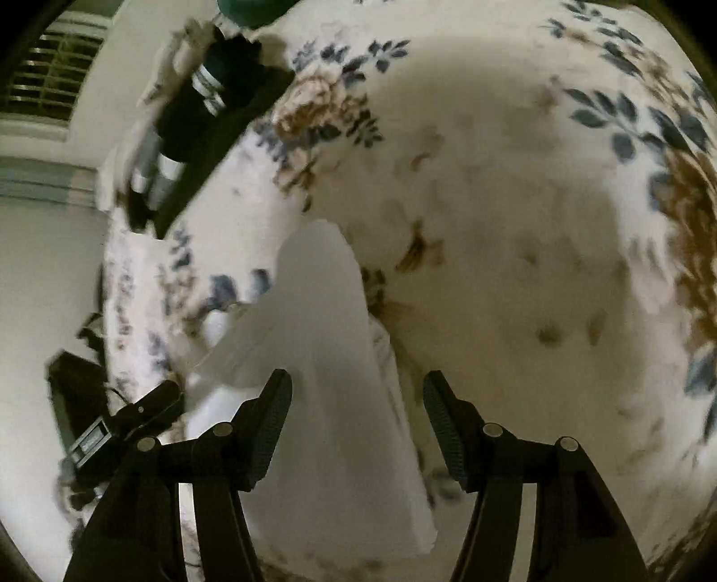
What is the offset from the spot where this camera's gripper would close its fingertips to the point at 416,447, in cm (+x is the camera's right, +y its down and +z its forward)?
(3.4, 5.0, 1.8)

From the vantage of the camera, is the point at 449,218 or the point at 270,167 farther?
the point at 270,167

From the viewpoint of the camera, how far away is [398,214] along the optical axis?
0.163 meters

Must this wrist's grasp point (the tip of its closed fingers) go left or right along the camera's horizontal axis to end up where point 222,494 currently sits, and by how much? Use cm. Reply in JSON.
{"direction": "left", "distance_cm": 3.4}

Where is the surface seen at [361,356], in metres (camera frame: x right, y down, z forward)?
(0.002, 0.027, 0.140)

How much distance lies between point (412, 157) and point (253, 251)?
15.5cm

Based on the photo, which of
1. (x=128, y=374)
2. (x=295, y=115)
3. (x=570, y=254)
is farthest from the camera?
(x=128, y=374)

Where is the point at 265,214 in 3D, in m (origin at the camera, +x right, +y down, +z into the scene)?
(-0.083, -0.080, 0.228)

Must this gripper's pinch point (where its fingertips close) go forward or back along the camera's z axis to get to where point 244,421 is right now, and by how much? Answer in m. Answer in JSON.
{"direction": "back", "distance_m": 0.051}

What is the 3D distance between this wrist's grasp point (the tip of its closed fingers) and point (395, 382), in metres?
0.029

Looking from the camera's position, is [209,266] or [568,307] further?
[209,266]

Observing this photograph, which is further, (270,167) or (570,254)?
(270,167)

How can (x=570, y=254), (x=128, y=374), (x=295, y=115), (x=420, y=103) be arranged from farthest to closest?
(x=128, y=374) → (x=295, y=115) → (x=420, y=103) → (x=570, y=254)

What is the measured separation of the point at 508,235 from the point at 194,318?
0.310m

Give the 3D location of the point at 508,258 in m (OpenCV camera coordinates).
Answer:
(0.080, -0.024, 0.128)

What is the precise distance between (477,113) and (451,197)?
0.216 ft

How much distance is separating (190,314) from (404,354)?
256 mm

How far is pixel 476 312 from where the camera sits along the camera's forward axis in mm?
136

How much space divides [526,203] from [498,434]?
4.71 inches

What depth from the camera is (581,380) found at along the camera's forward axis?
0.101m

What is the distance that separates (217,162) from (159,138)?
86mm

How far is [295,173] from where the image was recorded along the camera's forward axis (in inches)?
8.34

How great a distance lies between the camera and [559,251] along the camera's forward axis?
0.113 metres

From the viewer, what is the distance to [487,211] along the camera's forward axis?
13.5cm

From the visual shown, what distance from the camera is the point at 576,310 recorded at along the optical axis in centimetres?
10.7

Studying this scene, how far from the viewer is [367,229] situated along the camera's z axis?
17.4cm

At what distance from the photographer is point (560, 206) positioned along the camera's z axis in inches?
4.39
